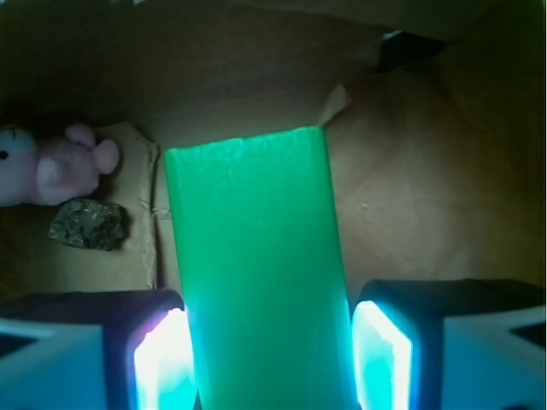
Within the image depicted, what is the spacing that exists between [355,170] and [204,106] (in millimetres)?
97

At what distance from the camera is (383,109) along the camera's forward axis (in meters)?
0.16

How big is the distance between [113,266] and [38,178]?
6.4 centimetres

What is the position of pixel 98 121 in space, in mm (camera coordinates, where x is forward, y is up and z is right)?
(166, 53, -97)

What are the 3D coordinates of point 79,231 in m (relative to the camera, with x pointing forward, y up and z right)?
(0.142, -0.012, -0.094)

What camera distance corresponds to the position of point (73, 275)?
167 millimetres

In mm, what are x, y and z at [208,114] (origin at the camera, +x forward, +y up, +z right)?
(167, 56, -30)

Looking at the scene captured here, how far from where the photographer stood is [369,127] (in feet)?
0.54

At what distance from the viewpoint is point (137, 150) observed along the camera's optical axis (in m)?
0.17

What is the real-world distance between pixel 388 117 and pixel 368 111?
0.48 inches

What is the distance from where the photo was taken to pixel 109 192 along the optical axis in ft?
0.54

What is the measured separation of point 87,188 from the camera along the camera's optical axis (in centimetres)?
15.0

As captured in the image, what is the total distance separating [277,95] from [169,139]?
0.228ft

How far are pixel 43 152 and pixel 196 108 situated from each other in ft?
0.28

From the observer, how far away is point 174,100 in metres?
0.16

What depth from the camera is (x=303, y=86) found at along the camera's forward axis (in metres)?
0.16

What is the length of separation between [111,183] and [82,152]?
0.02 meters

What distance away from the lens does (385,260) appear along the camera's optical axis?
15.7 centimetres
